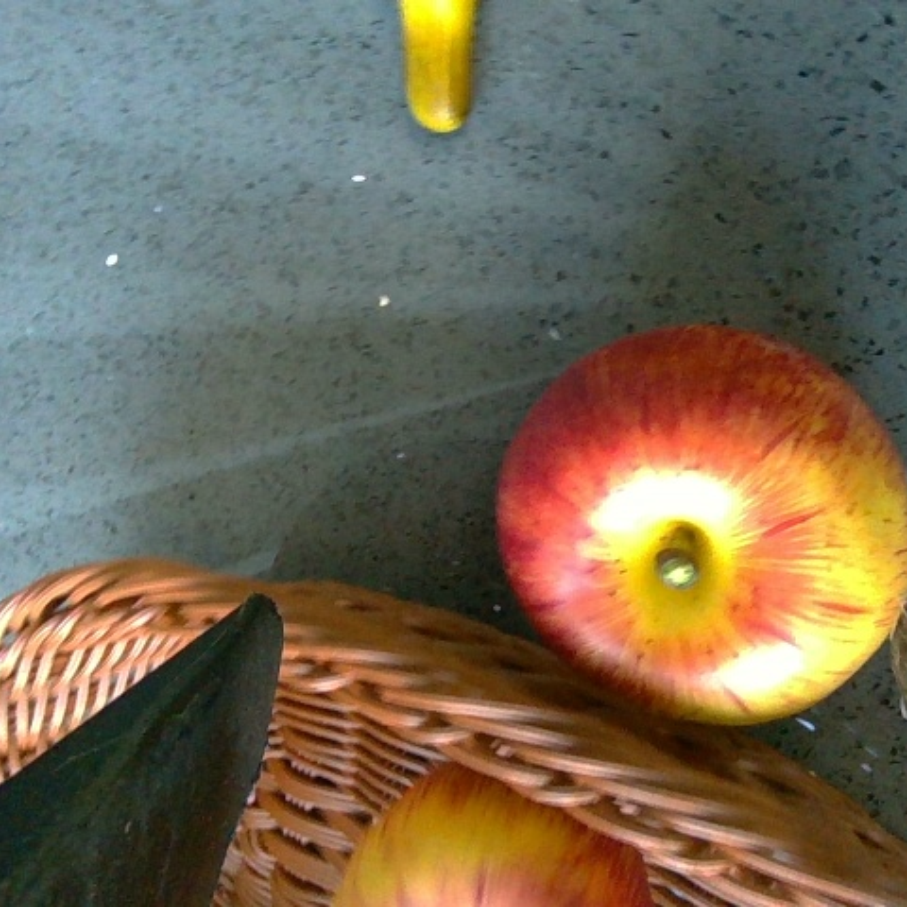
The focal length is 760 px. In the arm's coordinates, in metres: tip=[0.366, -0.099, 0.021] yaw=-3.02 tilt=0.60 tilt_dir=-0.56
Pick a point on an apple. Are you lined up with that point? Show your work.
Apple: pixel (707, 514)
Spot straight below the gripper: (639, 570)
Gap right in the image ≈ 0.010 m
Gap up in the image ≈ 0.011 m
Image right, in the arm's axes = (cos(yaw), sin(yaw)) = (cos(-3.02), sin(-3.02)) = (-0.993, -0.121)
Image up, in the arm's axes = (-sin(yaw), cos(yaw)) = (0.121, -0.993)
Move = gap right · image right + gap up · image up = 0.010 · (-0.993, -0.121) + 0.011 · (0.121, -0.993) = (-0.009, -0.012) m
New position = tip + move = (0.366, -0.099) + (-0.009, -0.012) = (0.357, -0.111) m
Distance to move = √((-0.009)² + (-0.012)²) = 0.015 m
Lined up (within 0.02 m)? 0.015 < 0.02, so yes
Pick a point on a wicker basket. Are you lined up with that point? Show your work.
Wicker basket: pixel (392, 688)
Spot straight below the gripper: (639, 570)
Gap right in the image ≈ -0.040 m
Gap up in the image ≈ -0.026 m
Image right, in the arm's axes = (cos(yaw), sin(yaw)) = (cos(-3.02), sin(-3.02)) = (-0.993, -0.121)
Image up, in the arm's axes = (-sin(yaw), cos(yaw)) = (0.121, -0.993)
Move = gap right · image right + gap up · image up = -0.040 · (-0.993, -0.121) + (-0.026) · (0.121, -0.993) = (0.037, 0.031) m
New position = tip + move = (0.366, -0.099) + (0.037, 0.031) = (0.403, -0.068) m
Distance to move = √(0.037² + 0.031²) = 0.048 m
Lined up (within 0.02 m)? 0.048 ≥ 0.02, so no
